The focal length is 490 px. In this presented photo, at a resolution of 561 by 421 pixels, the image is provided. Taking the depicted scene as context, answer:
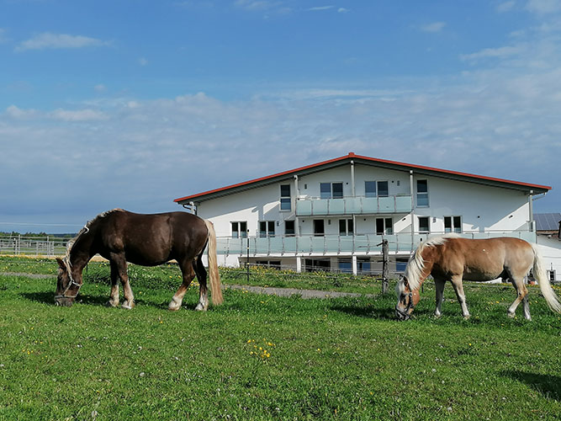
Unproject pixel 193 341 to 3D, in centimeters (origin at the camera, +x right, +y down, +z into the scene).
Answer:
(-155, 231, 875)

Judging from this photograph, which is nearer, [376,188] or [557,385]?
[557,385]

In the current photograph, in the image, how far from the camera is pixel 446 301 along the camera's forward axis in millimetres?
15484

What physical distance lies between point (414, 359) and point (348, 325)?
3002 mm

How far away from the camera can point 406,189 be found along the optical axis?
126 ft

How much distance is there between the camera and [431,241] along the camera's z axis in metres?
12.6

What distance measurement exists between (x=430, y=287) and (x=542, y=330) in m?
10.3

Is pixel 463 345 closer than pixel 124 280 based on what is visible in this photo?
Yes

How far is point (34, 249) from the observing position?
36.8 m

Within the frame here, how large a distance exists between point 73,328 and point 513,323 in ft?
31.0

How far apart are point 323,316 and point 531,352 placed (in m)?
4.81

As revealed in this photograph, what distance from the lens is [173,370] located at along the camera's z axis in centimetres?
689

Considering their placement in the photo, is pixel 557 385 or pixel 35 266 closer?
pixel 557 385

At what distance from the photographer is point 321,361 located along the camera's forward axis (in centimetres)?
761

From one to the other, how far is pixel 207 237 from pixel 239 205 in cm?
2805

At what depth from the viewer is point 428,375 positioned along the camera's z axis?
22.9 ft

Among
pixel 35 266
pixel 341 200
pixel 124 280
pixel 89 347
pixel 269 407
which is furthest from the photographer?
pixel 341 200

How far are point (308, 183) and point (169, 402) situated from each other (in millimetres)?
34736

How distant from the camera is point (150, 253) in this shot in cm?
1244

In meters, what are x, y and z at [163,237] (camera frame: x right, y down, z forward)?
(-2.95, 0.69, 12.46)

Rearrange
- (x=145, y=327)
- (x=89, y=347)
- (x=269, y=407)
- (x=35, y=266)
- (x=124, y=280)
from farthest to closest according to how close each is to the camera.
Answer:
(x=35, y=266), (x=124, y=280), (x=145, y=327), (x=89, y=347), (x=269, y=407)

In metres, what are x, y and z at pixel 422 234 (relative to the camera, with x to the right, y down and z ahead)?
(10.70, 1.80, 37.22)

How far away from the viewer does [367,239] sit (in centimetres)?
3659
